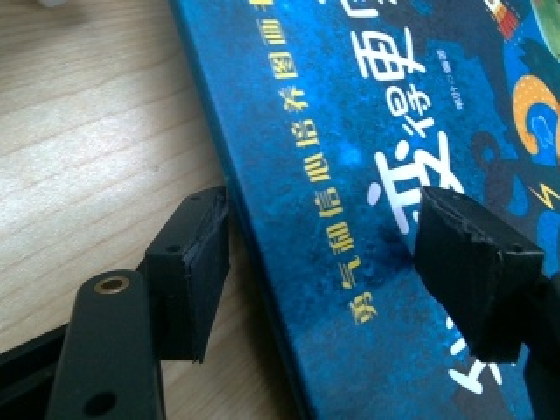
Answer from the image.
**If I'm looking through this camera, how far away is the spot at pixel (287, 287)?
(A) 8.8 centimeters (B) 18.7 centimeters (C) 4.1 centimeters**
(A)

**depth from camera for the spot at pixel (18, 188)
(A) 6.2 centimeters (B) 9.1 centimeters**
(B)

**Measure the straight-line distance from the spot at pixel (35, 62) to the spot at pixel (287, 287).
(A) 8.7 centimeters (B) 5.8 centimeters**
(A)

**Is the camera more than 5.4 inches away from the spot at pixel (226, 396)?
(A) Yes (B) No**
(B)

